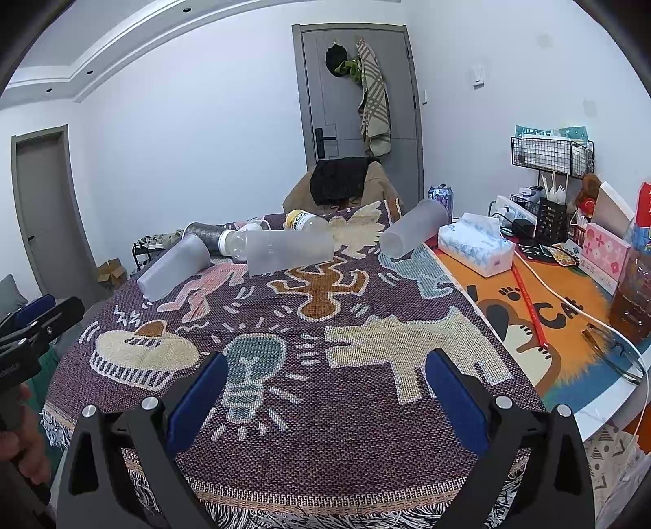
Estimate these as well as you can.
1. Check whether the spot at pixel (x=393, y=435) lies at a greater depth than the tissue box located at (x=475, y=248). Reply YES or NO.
NO.
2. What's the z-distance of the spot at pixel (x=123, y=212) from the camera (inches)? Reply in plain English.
The spot at pixel (x=123, y=212) sits about 70.3 in away.
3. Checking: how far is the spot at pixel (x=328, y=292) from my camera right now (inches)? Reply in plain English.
Close to 14.8 in.
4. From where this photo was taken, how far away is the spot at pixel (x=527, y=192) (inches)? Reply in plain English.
Maybe 21.5 in.
